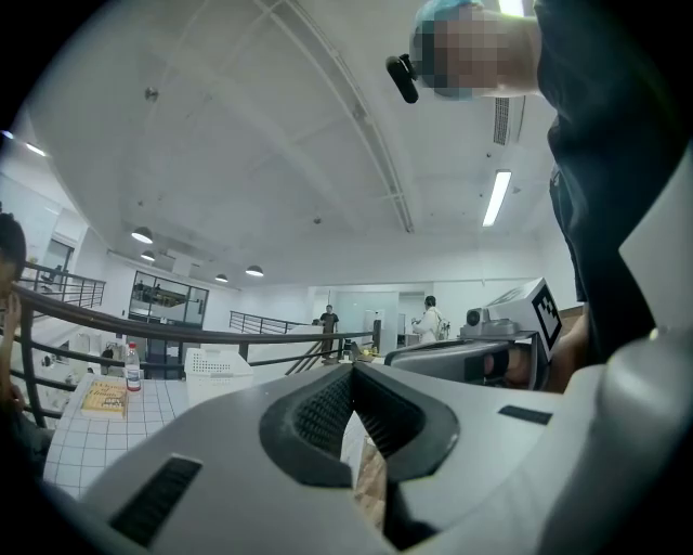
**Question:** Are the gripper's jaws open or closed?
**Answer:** Nearly closed, tips together

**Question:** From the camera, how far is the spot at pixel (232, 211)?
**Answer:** Its depth is about 359cm.

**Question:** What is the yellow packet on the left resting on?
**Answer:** The yellow packet is on a white table with a grid pattern.

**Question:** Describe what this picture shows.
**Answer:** A fisheye view from a gripper shows its black textured fingers in a bright white indoor space with railings, a grid-patterned table and several people, one of them close by with a blurred face.

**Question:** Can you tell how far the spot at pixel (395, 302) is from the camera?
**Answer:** It's roughly 537cm from the lens.

